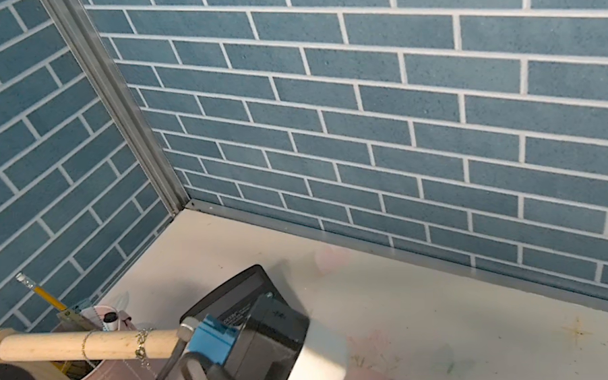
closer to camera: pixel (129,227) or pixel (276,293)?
Pixel (276,293).
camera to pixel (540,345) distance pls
50.7 cm.
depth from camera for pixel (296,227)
76.6 cm.
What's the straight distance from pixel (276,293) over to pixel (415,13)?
38.5 cm.
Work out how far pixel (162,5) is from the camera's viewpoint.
60.2 cm.
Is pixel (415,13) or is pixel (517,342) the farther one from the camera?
Pixel (517,342).
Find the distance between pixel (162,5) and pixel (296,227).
36.6 cm.
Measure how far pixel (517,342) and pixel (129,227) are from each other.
65.2 cm.
